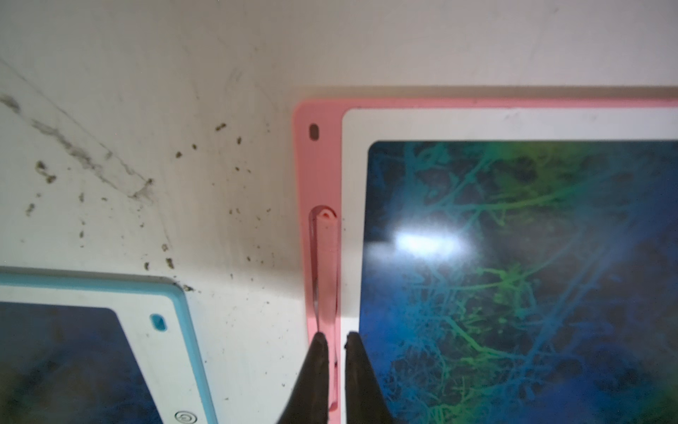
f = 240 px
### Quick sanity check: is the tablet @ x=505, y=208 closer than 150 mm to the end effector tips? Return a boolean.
True

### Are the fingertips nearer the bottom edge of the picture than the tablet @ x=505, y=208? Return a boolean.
True

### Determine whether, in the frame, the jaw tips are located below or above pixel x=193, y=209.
Below

